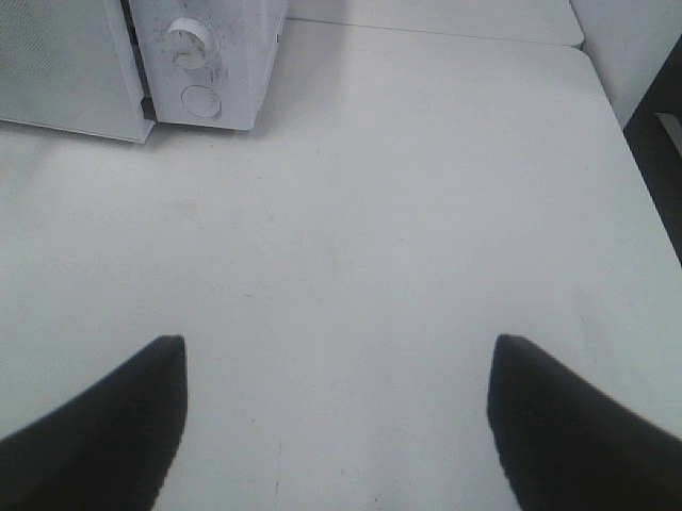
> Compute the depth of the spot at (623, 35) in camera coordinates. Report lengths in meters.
0.623 m
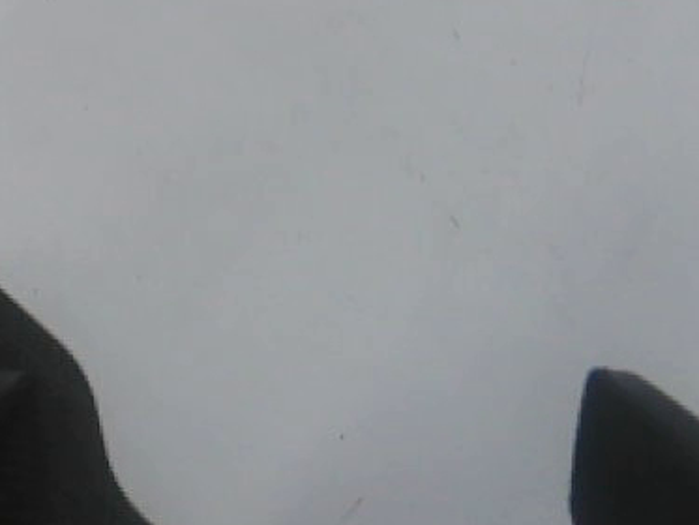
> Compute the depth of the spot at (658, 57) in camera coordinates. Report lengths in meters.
0.412 m
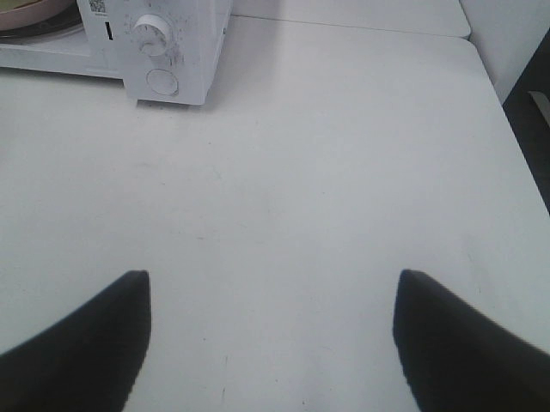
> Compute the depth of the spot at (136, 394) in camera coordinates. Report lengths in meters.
0.328 m
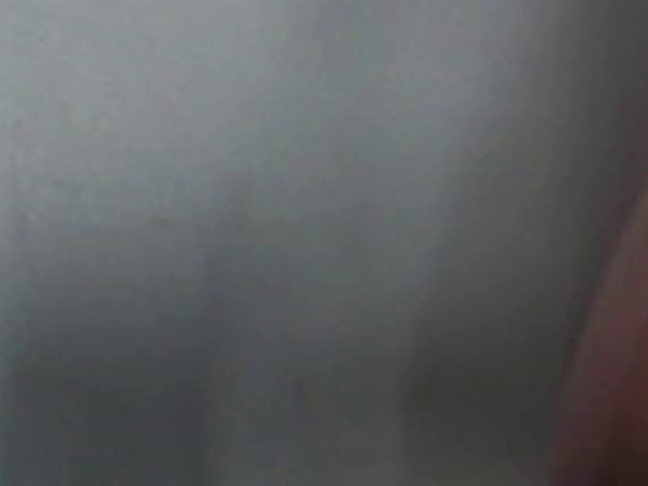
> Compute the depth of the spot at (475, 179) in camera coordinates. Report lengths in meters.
0.126 m
